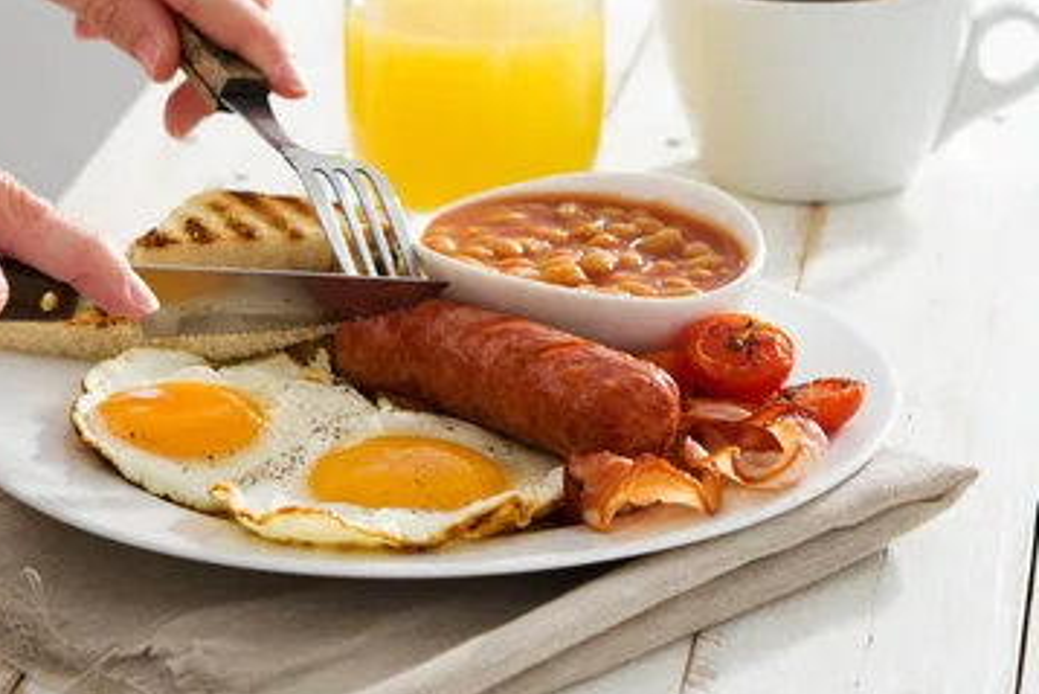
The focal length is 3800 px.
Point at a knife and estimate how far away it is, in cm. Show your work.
Position in the image: (224, 297)
Edge pixels: (10, 297), (445, 286)
Apparent size = sqrt((445 - 10)**2 + (297 - 286)**2) = 435 px
Physical size ~ 12.9 cm
Distance = focal length * physical size / apparent size = 3800 * 12.9 / 435 = 112.7 cm
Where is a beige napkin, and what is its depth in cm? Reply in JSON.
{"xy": [364, 634], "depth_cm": 100.8}
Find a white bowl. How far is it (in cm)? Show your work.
Position in the image: (599, 303)
Edge pixels: (430, 274), (764, 254)
Apparent size = sqrt((764 - 430)**2 + (274 - 254)**2) = 335 px
Physical size ~ 9.9 cm
Distance = focal length * physical size / apparent size = 3800 * 9.9 / 335 = 112.3 cm
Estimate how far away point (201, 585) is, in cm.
103.9
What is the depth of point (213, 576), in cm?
104.3
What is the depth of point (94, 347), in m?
1.140
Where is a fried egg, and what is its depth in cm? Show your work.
Position in the image: (306, 454)
Edge pixels: (74, 407), (555, 506)
Apparent size = sqrt((555 - 74)**2 + (506 - 407)**2) = 491 px
Physical size ~ 13.7 cm
Distance = focal length * physical size / apparent size = 3800 * 13.7 / 491 = 106.0 cm
